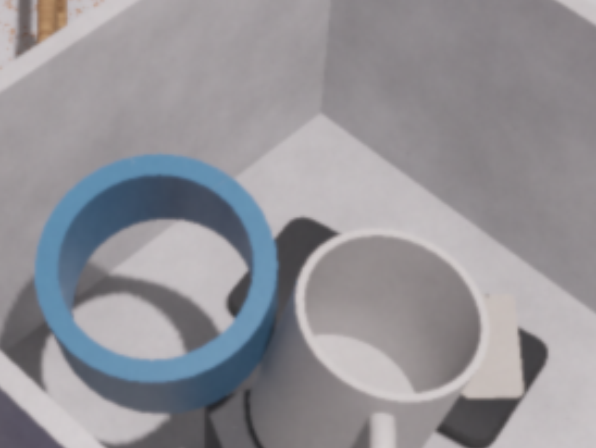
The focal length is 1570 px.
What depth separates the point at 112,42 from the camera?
26.06 inches

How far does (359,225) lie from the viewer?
0.80 m

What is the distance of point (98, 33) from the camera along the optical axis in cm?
65.1

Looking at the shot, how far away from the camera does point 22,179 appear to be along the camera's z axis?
2.201 feet

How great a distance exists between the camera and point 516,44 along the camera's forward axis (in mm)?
704

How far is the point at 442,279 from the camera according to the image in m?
0.62

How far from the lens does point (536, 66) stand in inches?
27.67

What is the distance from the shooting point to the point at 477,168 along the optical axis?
2.549ft
